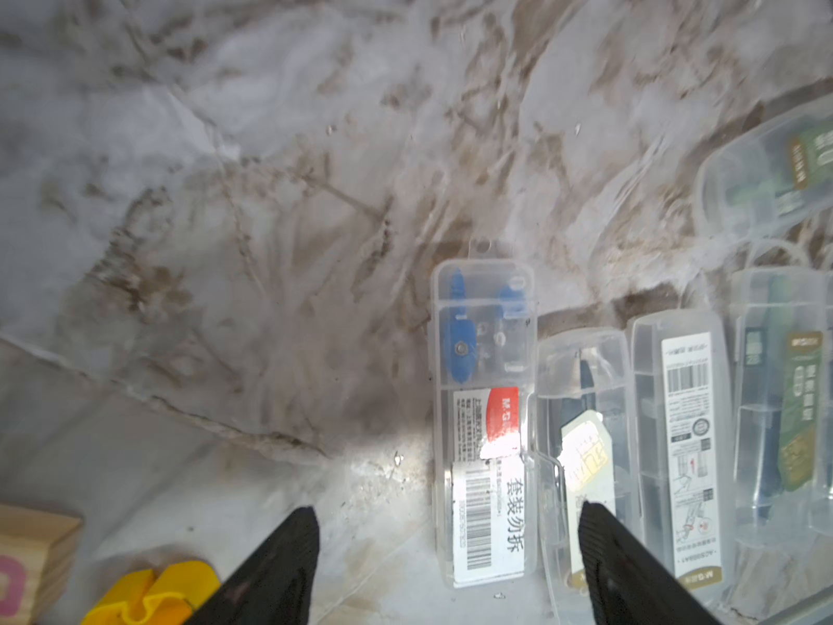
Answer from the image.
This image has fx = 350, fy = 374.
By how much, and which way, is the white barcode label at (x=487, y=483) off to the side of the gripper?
1.4 centimetres to the right.
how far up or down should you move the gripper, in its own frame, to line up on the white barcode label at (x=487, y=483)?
2.9 centimetres down.
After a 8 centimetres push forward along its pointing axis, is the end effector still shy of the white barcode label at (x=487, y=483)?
Nope.
